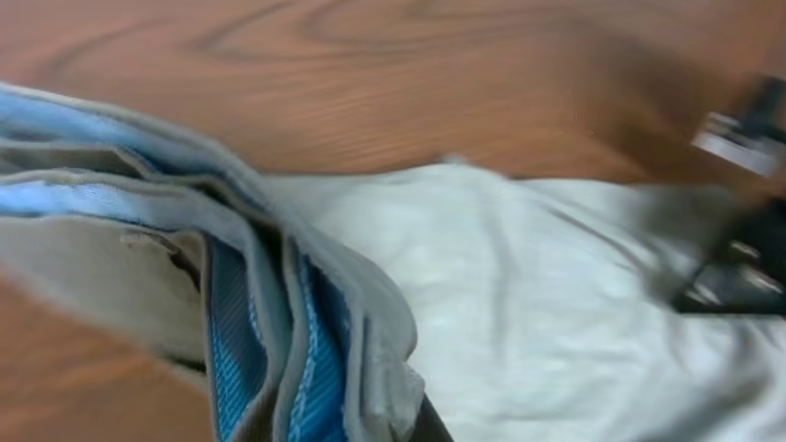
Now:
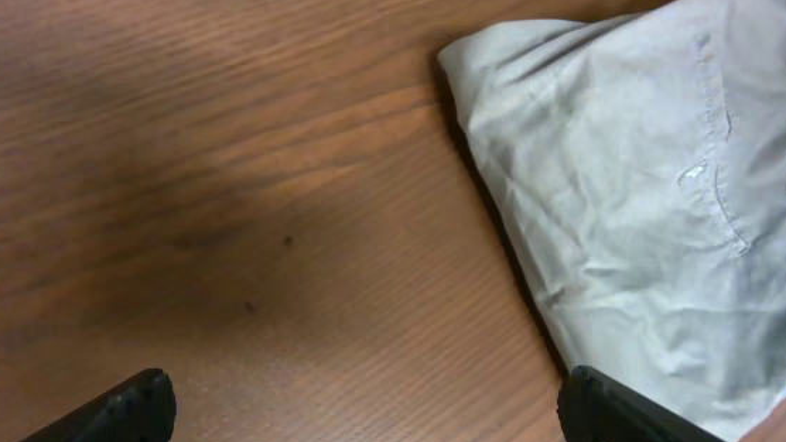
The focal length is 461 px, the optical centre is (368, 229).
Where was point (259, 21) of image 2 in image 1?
[421, 141]
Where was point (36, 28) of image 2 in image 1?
[273, 132]
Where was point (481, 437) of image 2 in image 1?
out of view
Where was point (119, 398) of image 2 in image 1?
on the gripper
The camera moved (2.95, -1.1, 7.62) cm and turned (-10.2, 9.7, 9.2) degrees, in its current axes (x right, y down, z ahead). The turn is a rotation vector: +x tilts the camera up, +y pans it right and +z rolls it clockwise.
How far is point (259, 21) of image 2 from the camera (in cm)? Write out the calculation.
Match in image 1: (421, 141)
Lens distortion: small
Corrected for the turn = (421, 141) rotated by (10.2, -9.7, -9.2) degrees = (321, 51)
Shift in x = 321 − 259 = 62 px
Pixels from centre = 321 − 368 = -47 px
Depth = (focal length × move right − pixels from centre × move ahead) / shift = (461 × 2.95 − (-47) × 7.62) / 62 = (1359.95 − (-358.14)) / 62 = 1718.09 / 62 = 27.7 cm
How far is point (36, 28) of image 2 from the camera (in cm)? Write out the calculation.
Match in image 1: (273, 132)
Lens distortion: small
Corrected for the turn = (273, 132) rotated by (10.2, -9.7, -9.2) degrees = (157, 59)
Shift in x = 157 − 36 = 121 px
Pixels from centre = 157 − 368 = -211 px
Depth = (focal length × move right − pixels from centre × move ahead) / shift = (461 × 2.95 − (-211) × 7.62) / 121 = (1359.95 − (-1607.82)) / 121 = 2967.77 / 121 = 24.5 cm
